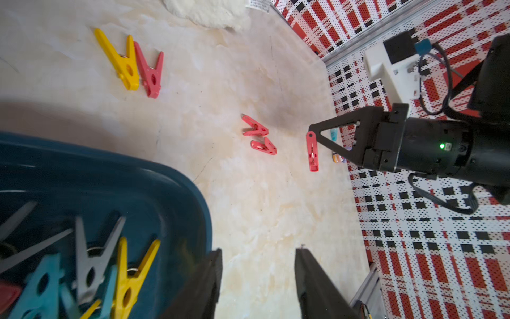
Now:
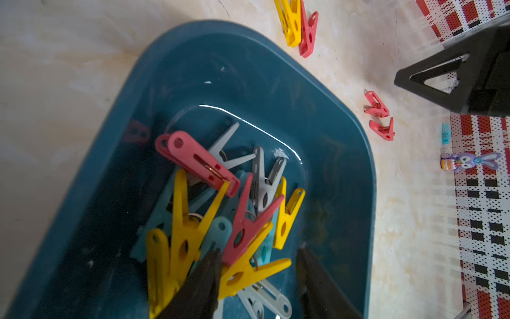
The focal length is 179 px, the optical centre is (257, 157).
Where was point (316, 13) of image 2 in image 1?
[161, 53]
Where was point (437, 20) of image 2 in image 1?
[314, 40]
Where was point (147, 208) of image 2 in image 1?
out of view
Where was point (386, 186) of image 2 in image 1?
[277, 196]
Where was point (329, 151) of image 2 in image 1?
[172, 198]
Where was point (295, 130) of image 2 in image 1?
[128, 186]
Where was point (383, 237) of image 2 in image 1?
[280, 244]
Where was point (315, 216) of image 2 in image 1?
[174, 265]
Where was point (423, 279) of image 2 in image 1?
[328, 264]
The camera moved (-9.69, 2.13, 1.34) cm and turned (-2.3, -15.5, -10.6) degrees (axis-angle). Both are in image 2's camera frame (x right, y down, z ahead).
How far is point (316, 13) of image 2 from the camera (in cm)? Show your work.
Match in image 1: (161, 53)
Lens distortion: small, but non-square pixels can throw off triangulation
Estimated depth: about 20.4 cm
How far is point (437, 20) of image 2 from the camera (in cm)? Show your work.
Match in image 1: (314, 40)
Lens distortion: small, but non-square pixels can throw off triangulation
Estimated depth: about 53.1 cm
